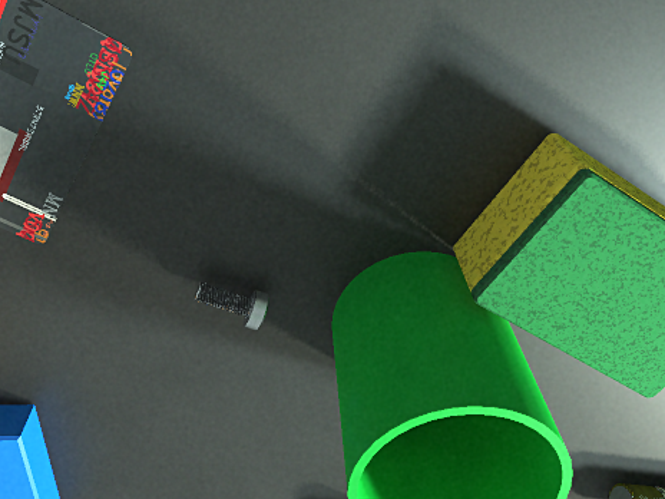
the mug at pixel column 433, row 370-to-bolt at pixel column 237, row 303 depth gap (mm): 55
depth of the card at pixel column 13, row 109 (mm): 236
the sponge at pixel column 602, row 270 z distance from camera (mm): 240
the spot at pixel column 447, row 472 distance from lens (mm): 266
